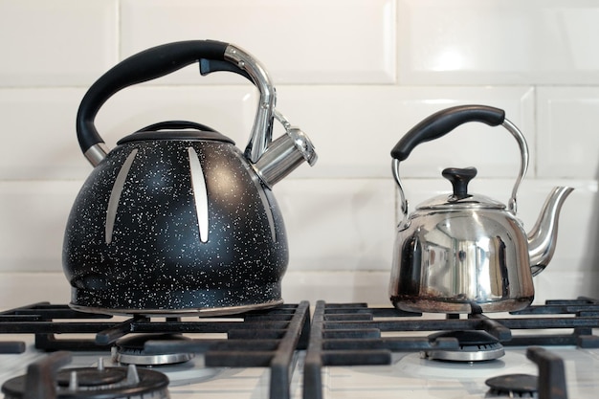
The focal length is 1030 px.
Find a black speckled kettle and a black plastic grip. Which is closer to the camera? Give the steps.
Black speckled kettle: pixel (180, 201), depth ≈ 87.6 cm
Black plastic grip: pixel (144, 73), depth ≈ 98.7 cm
Compare the depths: 87.6 < 98.7
Closer: black speckled kettle
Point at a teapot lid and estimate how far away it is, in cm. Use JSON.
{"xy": [176, 132], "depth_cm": 92.8}
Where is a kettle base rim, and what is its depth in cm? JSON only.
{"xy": [178, 312], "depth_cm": 85.7}
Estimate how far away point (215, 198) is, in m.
0.89
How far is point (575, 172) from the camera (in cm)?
118.3
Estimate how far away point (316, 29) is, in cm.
118.6
